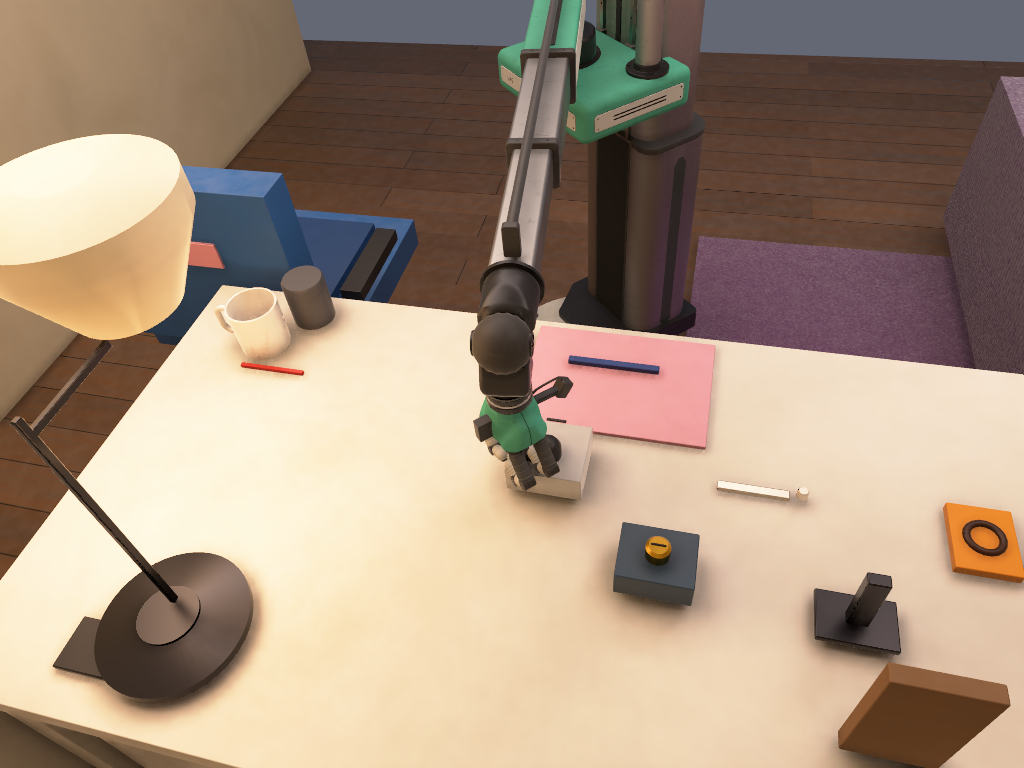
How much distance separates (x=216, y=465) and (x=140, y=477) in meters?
0.118

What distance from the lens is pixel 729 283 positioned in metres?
2.516

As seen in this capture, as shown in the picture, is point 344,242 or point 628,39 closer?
point 628,39

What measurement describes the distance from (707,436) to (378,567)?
523 millimetres

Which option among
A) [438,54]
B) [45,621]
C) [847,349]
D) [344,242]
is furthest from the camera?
[438,54]

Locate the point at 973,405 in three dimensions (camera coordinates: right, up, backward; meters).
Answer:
(0.702, -0.033, -1.145)

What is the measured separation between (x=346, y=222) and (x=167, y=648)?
1266 mm

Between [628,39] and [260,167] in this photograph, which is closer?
[628,39]

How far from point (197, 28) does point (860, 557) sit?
3124 millimetres

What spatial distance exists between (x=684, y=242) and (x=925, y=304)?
0.923 metres

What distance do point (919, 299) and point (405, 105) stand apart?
238.7 centimetres

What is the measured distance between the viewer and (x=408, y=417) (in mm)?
1215

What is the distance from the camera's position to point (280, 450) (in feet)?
3.902

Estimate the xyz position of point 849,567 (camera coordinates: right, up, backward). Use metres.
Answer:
(0.441, -0.240, -0.983)

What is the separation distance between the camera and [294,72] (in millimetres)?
3737

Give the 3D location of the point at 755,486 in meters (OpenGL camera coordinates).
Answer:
(0.346, -0.146, -1.068)

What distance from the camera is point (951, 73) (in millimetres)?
3369

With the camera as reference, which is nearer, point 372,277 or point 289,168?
point 372,277

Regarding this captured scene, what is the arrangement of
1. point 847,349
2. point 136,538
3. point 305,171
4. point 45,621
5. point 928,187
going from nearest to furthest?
1. point 45,621
2. point 136,538
3. point 847,349
4. point 928,187
5. point 305,171

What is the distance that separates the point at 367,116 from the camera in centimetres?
351.4

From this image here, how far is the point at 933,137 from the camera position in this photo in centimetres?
303.6

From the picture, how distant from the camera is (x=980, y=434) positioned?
1.108 metres

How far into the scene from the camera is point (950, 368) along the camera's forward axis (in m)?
1.197
